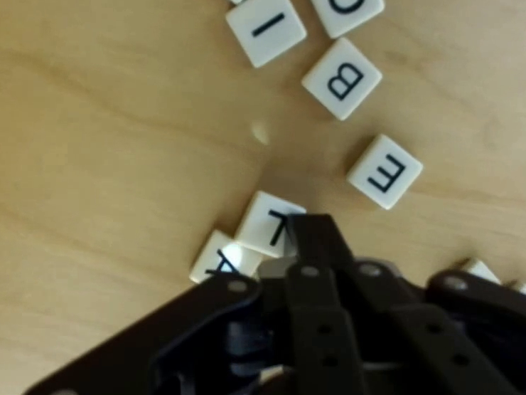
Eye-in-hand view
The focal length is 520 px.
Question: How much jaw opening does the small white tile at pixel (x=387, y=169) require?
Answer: 0.019m.

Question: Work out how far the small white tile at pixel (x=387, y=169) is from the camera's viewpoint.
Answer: 0.169m.

